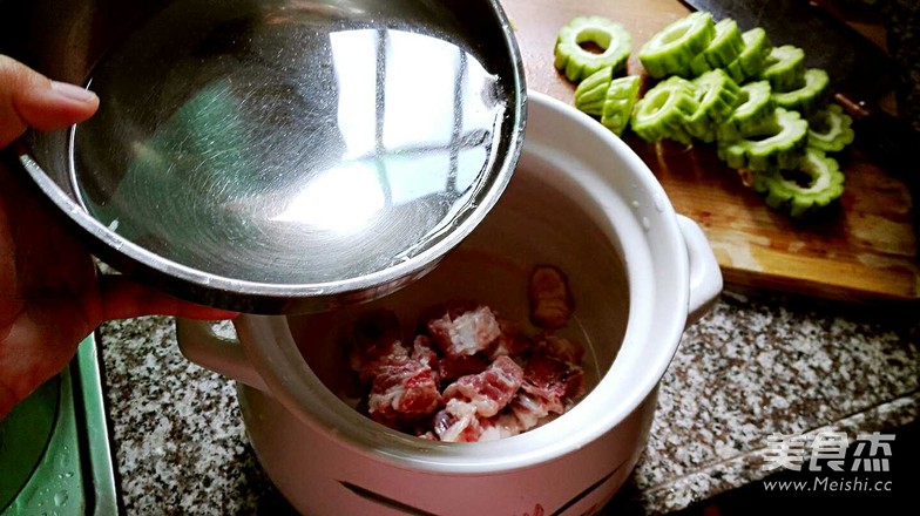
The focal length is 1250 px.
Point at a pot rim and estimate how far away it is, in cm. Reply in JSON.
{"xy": [589, 412], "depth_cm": 52.2}
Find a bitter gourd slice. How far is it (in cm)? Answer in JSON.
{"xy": [803, 194], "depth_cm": 74.3}
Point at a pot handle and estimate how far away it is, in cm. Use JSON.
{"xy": [699, 270], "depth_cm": 57.5}
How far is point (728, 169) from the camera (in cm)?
77.3
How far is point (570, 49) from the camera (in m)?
0.805
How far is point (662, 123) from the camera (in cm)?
75.6
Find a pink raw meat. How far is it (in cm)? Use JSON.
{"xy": [488, 387], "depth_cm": 60.3}
